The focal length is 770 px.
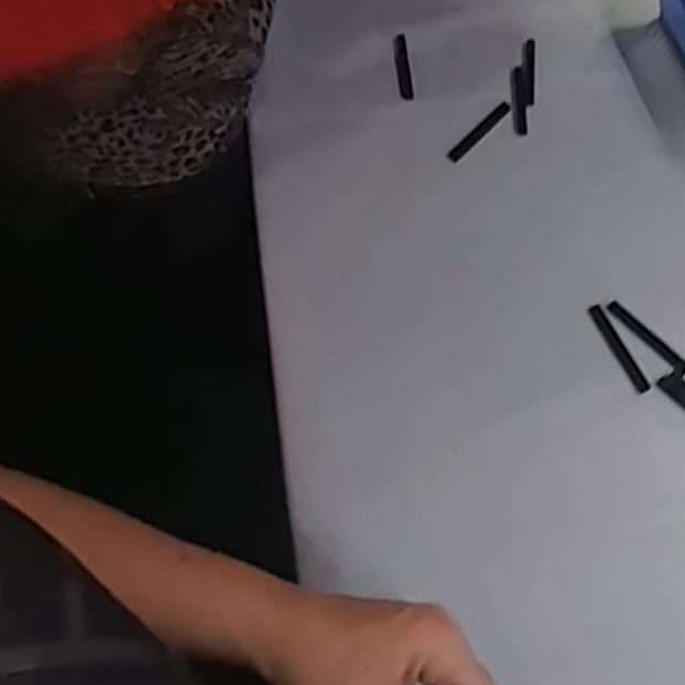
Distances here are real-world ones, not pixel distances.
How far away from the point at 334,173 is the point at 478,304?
0.182 meters

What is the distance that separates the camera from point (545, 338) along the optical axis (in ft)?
1.839

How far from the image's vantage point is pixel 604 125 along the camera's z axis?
629 mm

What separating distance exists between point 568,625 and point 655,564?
0.069m

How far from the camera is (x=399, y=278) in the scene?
2.018ft

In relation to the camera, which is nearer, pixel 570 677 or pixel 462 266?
pixel 570 677

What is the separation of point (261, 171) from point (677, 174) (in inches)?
14.13

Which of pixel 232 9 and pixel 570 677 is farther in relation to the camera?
pixel 232 9

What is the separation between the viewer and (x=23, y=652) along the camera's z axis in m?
0.238

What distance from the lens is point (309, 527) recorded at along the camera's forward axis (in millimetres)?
538

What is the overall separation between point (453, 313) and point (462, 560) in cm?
18.2

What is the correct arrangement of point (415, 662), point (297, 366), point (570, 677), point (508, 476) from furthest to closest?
point (297, 366) > point (508, 476) > point (570, 677) > point (415, 662)

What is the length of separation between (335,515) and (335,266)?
19.9cm

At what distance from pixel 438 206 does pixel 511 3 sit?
254mm

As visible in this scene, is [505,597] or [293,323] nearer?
[505,597]

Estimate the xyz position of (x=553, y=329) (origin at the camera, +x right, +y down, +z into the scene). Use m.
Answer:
(0.160, -0.010, 0.563)

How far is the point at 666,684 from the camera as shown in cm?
45.7

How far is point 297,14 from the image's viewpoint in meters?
0.772

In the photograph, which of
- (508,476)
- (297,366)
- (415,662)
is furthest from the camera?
(297,366)

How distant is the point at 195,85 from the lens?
0.609 metres

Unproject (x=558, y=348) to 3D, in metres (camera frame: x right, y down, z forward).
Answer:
(0.161, 0.005, 0.554)

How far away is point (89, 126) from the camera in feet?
1.985

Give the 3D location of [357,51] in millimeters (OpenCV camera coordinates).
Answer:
(16, -284, 735)
